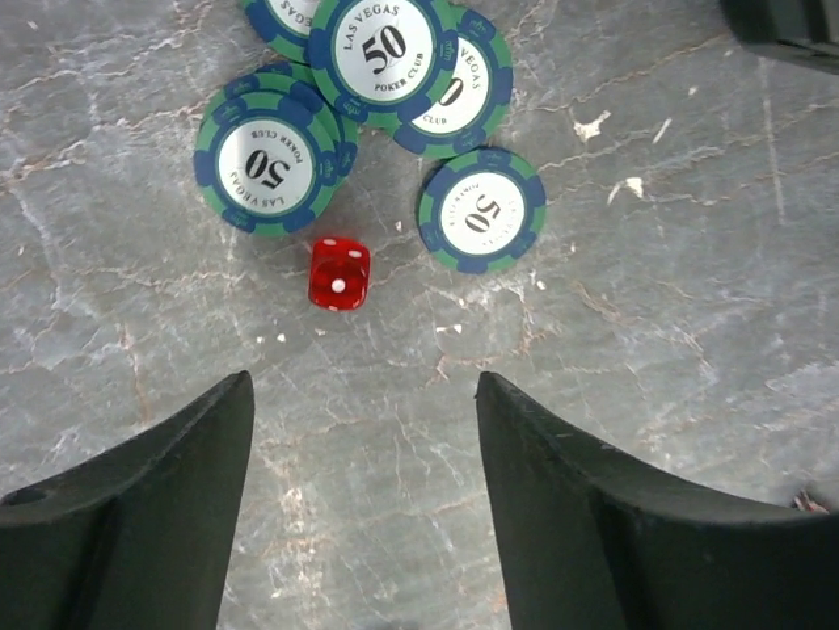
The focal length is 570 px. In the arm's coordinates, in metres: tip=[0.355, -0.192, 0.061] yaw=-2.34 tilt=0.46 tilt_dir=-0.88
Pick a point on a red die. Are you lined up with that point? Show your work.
Red die: pixel (337, 268)
Going straight down, the gripper lands at: (357, 314)
Offset right in the image ~ -0.007 m
Offset up in the image ~ 0.021 m
Image right, in the arm's axes = (cos(yaw), sin(yaw)) = (cos(-2.34), sin(-2.34)) = (-0.696, -0.718)
Image up, in the arm's axes = (-sin(yaw), cos(yaw)) = (0.718, -0.696)
Move = offset right * image right + offset up * image up = -0.007 * (-0.696, -0.718) + 0.021 * (0.718, -0.696) = (0.020, -0.010) m
New position = tip + move = (0.355, -0.192) + (0.020, -0.010) = (0.375, -0.202) m
Distance to move = sqrt(0.020**2 + (-0.010)**2) = 0.022 m
Lined up (within 0.02 m)? 0.022 >= 0.02, so no
